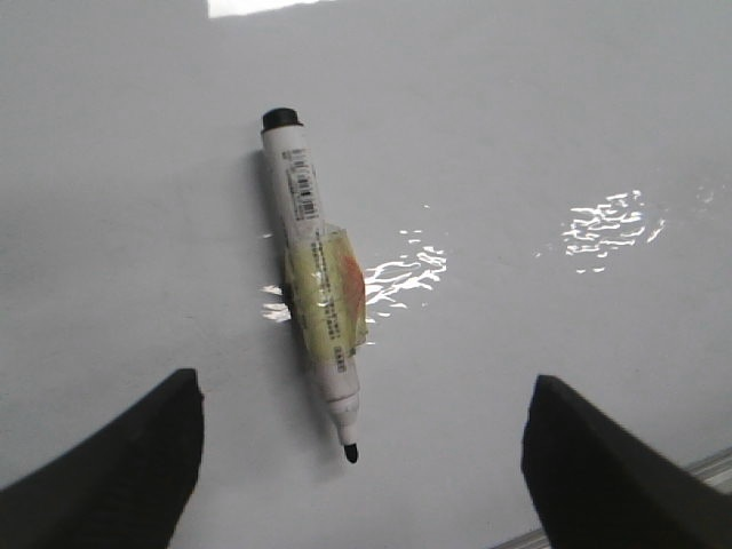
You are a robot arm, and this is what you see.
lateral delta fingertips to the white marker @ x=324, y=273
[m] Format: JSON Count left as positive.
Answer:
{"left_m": 0.013}
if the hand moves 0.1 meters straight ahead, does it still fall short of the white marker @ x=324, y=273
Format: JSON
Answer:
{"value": false}
